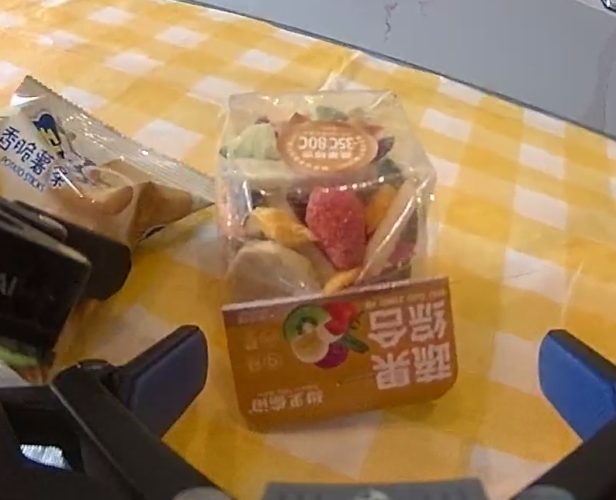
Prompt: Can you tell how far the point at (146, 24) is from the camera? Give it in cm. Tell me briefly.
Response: 37.7 cm from the camera.

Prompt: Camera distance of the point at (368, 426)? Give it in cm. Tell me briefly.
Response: The depth is 18.1 cm.

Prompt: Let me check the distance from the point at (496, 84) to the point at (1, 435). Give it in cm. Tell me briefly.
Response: The distance is about 143.8 cm.

